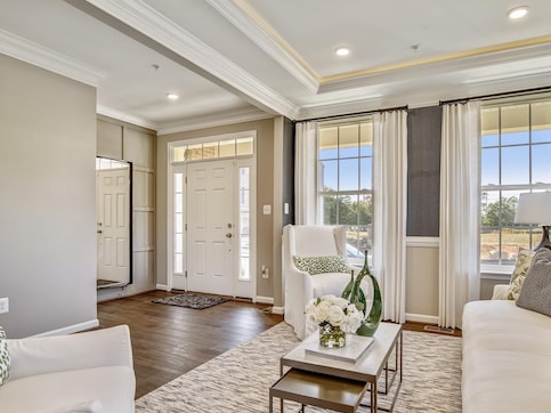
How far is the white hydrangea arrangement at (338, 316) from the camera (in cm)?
180.3
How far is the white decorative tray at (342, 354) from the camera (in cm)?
180.4
